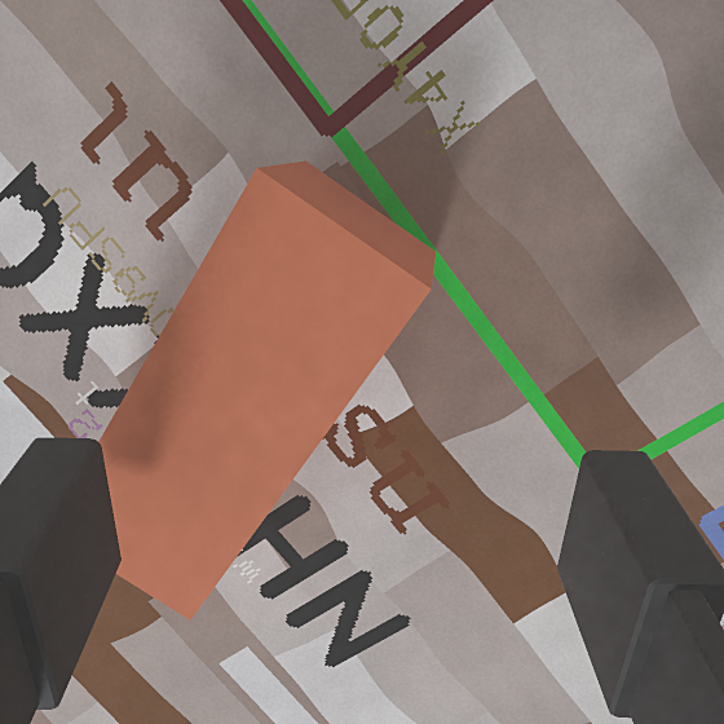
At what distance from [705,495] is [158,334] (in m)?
0.133

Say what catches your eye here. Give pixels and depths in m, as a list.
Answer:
- block [254, 374]: 0.116 m

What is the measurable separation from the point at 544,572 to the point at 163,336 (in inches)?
4.30

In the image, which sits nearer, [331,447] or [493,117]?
[493,117]

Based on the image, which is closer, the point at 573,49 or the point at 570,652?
the point at 573,49

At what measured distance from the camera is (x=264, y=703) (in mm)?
189

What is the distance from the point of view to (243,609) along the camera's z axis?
18.0 cm

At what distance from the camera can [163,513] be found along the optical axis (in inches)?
5.02

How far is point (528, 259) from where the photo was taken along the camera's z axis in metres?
0.141

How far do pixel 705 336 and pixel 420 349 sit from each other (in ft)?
0.199

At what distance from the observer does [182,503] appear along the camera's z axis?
0.126 m

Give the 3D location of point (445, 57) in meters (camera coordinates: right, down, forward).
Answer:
(0.016, -0.060, 0.131)

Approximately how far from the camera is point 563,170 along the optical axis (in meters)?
0.135

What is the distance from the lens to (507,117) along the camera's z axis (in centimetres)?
13.3

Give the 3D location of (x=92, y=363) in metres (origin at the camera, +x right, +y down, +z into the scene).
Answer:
(-0.066, 0.000, 0.162)

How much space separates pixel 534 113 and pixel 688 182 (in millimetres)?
34

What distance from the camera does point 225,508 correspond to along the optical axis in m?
0.125
